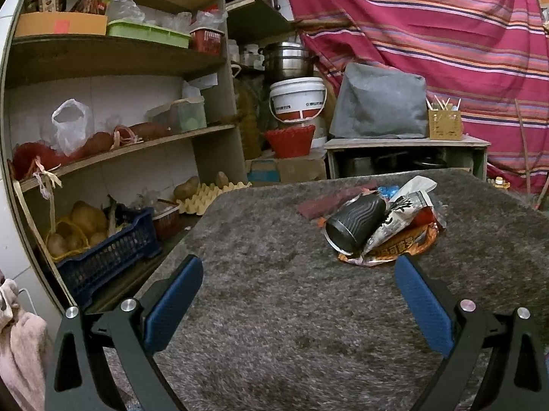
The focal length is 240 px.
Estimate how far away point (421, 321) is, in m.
0.07
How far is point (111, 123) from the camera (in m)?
0.57
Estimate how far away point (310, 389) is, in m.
0.14
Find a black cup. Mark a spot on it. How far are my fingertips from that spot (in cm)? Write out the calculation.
Where the fingertips would meet: pixel (297, 252), depth: about 13.1 cm
Black cup: pixel (356, 224), depth: about 28.3 cm
Ahead = object depth - fingertip depth = 28.3 - 13.1 = 15.2 cm
Right of the fingertips: about 7.3 cm
Down from the fingertips: about 0.7 cm
Straight-line distance = sqrt(ahead^2 + right^2 + down^2) = sqrt(15.2^2 + 7.3^2 + 0.7^2) = 16.9 cm
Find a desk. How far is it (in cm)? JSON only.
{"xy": [282, 329], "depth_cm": 20.9}
